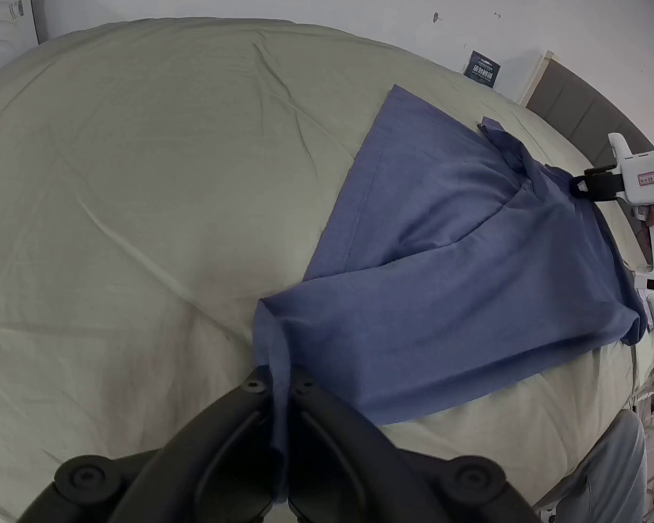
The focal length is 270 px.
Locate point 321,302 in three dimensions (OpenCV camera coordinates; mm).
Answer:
(-2, 21, 139)

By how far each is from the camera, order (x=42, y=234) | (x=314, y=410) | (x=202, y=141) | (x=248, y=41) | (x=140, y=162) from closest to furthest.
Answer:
(x=314, y=410)
(x=42, y=234)
(x=140, y=162)
(x=202, y=141)
(x=248, y=41)

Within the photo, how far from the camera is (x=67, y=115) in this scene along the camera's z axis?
0.171m

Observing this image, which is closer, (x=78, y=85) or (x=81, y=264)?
(x=81, y=264)

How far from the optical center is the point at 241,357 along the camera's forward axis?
0.382 ft

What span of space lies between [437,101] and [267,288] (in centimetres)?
45.9

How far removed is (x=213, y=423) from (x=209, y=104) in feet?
0.892

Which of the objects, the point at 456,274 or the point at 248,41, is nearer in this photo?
the point at 456,274

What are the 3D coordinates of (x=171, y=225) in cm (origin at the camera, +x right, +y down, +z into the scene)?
(-9.2, -2.2, 14.2)

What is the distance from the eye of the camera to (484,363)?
0.155 meters

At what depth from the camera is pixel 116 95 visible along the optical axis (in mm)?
206

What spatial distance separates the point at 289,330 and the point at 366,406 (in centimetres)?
5.6

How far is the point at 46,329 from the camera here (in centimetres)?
8.5

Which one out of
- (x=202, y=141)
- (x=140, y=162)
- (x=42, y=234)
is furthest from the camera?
(x=202, y=141)

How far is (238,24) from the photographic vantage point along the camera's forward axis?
500mm

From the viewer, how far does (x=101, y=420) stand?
78 millimetres

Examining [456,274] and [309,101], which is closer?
[456,274]

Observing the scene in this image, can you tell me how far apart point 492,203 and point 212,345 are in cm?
27.9

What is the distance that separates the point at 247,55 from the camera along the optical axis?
33.0cm

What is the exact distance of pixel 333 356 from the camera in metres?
0.132

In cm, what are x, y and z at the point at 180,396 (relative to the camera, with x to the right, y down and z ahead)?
(-6.2, 6.2, 9.8)

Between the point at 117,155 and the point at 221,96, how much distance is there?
131mm

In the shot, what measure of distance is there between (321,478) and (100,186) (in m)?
0.214
